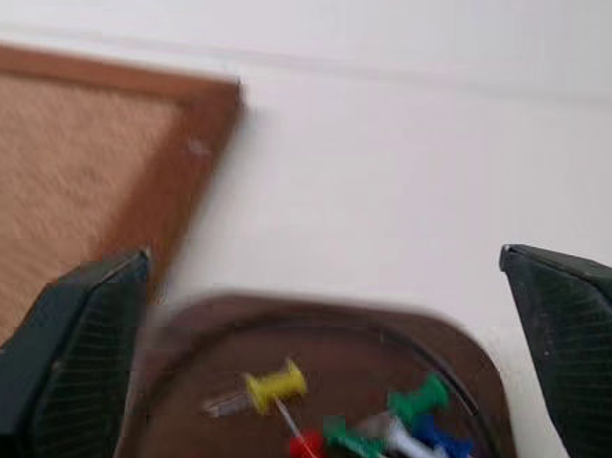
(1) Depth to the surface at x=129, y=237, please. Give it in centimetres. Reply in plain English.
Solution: About 15.8 centimetres.
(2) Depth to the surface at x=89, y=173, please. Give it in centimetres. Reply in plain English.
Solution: About 17.6 centimetres.
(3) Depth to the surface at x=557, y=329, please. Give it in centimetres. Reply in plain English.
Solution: About 8.7 centimetres.
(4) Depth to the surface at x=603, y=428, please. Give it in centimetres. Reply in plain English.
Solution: About 7.6 centimetres.
